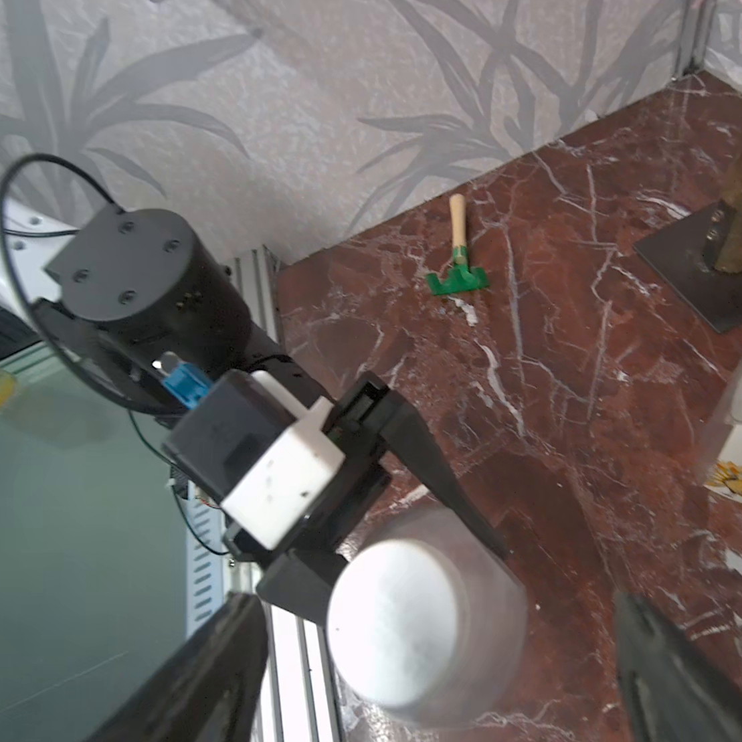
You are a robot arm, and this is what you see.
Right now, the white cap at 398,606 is 3 centimeters from the gripper tips.
